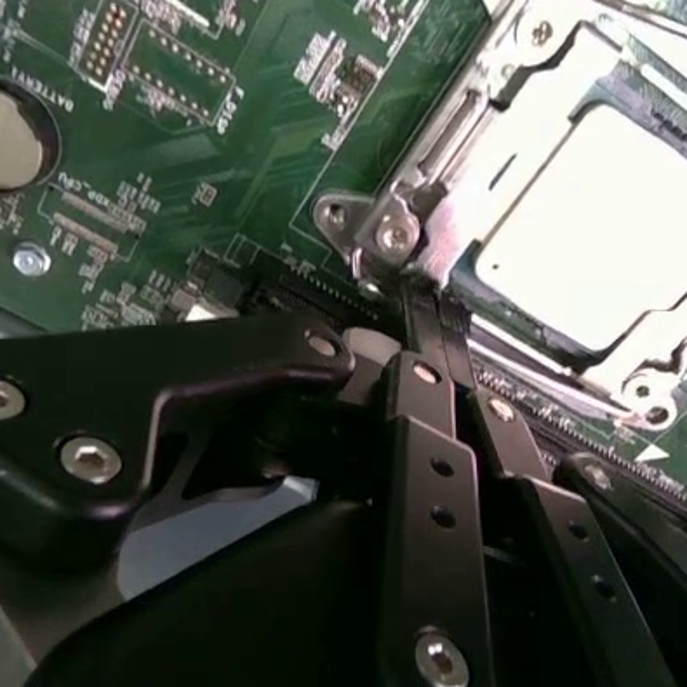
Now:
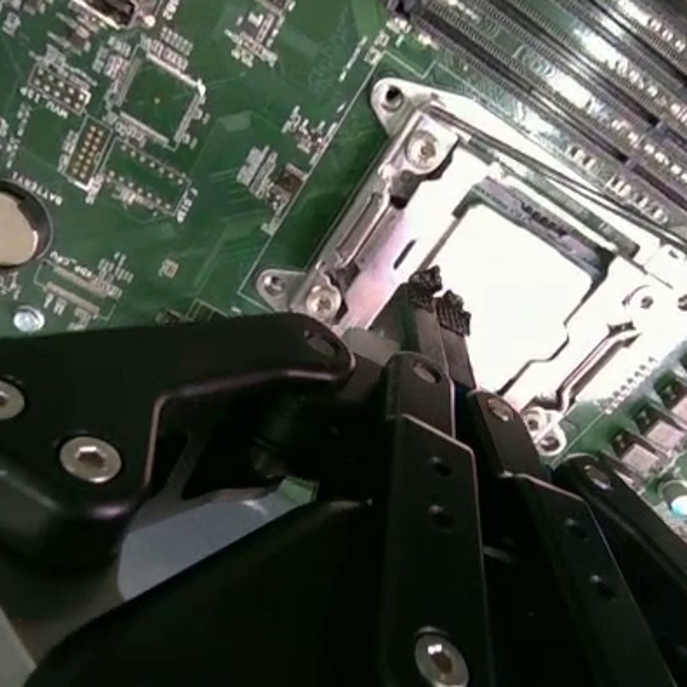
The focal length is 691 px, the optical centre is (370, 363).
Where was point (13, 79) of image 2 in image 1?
out of view
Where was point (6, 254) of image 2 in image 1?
[3, 175]
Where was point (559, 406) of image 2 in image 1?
[675, 368]
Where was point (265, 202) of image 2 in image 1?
[328, 107]
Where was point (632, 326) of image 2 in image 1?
out of view
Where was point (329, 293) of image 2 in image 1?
[405, 222]
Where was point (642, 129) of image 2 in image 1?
out of view
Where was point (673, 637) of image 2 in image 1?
on the gripper
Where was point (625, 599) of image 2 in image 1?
on the gripper
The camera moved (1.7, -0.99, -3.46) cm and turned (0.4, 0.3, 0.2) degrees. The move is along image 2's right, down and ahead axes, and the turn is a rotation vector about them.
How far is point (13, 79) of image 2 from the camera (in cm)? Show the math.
Same point in image 1: out of view, so can't triangulate
Depth by eye ≈ 15.8 cm
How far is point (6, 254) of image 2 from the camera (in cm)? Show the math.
Same point in image 1: (3, 175)
Lens distortion: small
Without the rotation = (3, 175) rotated by (-0.4, -0.3, -0.2) degrees = (-2, 181)
Parallax in y = 181 - 254 = -73 px
Pixels from centre = 181 - 363 = -182 px
Depth = (focal length * move down - pixels from centre * move ahead) / parallax = (691 * (-0.99) - (-182) * (-3.46)) / (-73) = (-684.09 - 629.72) / (-73) = -1313.81 / (-73) = 18.0 cm
